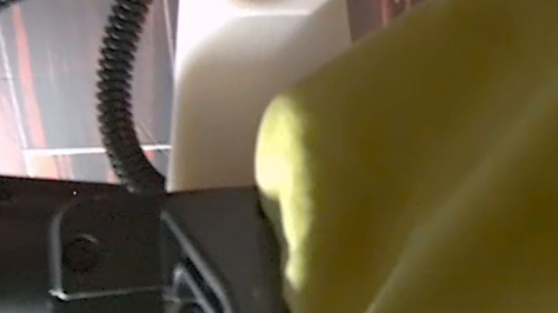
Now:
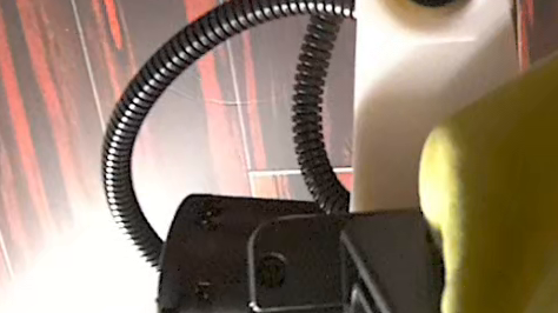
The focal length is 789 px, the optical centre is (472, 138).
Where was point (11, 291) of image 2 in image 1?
out of view
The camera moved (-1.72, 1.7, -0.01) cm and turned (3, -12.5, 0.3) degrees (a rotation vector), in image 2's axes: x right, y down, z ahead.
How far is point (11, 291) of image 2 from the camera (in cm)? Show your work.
In image 1: out of view, so can't triangulate
Depth by eye ~ 70.2 cm
